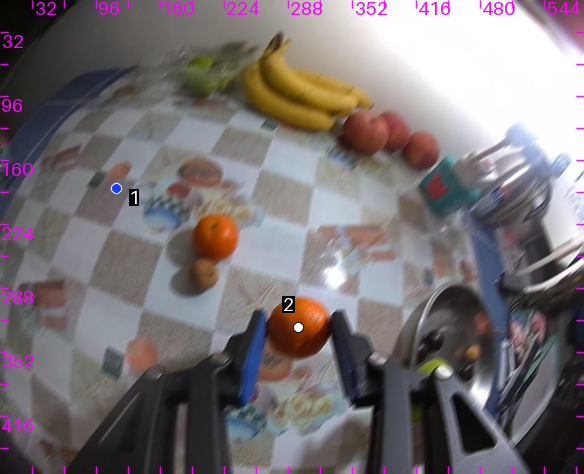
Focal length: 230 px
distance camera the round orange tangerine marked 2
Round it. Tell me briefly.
Somewhere near 4in.
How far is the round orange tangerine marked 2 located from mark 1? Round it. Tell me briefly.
About 9in apart.
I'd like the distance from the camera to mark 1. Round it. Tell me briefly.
7in or so.
